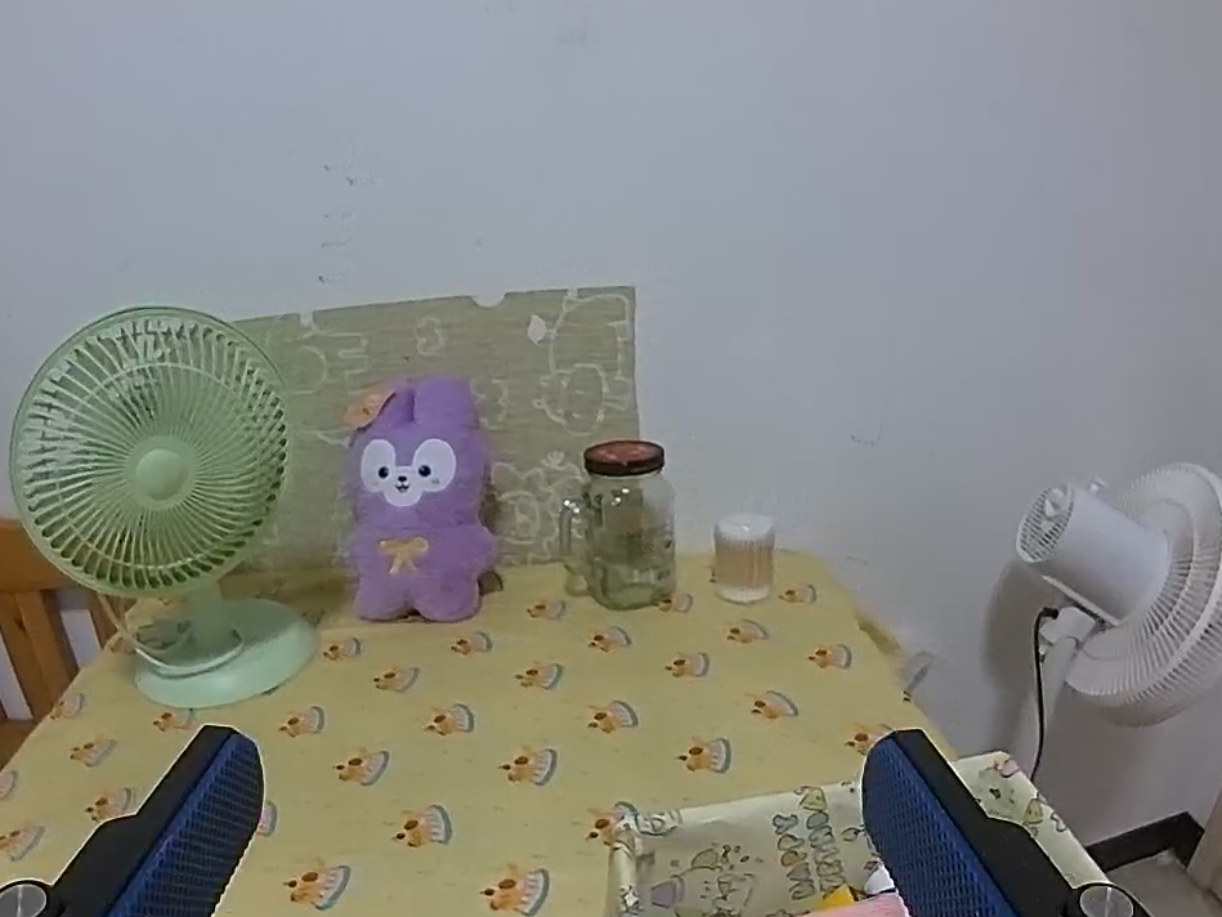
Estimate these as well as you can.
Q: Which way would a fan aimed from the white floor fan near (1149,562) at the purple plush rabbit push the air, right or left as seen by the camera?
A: left
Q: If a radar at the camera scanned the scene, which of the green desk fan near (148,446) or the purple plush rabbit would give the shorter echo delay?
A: the green desk fan
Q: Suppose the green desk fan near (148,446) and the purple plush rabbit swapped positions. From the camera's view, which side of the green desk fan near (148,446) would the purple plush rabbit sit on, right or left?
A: left
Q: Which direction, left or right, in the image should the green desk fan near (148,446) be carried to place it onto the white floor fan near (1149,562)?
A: right
